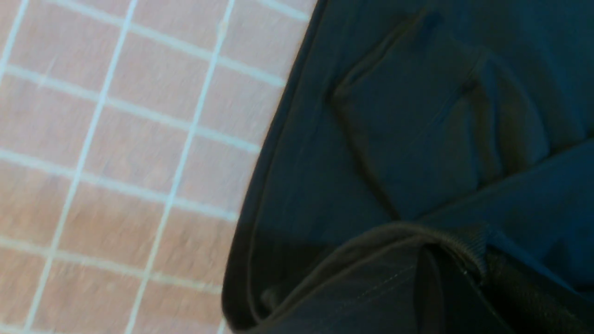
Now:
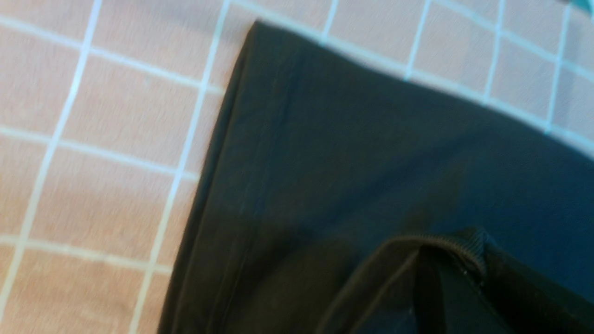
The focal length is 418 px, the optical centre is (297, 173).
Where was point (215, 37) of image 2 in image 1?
out of view
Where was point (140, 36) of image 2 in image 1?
out of view
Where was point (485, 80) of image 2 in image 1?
out of view
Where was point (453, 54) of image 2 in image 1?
out of view
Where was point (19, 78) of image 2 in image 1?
out of view
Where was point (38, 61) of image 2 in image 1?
out of view
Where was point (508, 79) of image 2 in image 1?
out of view
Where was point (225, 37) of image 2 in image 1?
out of view
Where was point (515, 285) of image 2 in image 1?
on the gripper
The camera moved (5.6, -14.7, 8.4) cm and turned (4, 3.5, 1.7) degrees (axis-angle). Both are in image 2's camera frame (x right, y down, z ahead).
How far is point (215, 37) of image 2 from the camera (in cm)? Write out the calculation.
Same point in image 1: out of view, so can't triangulate
Depth by eye ≈ 19.2 cm
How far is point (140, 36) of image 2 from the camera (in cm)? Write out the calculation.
Same point in image 1: out of view, so can't triangulate
Depth by eye ≈ 17.9 cm
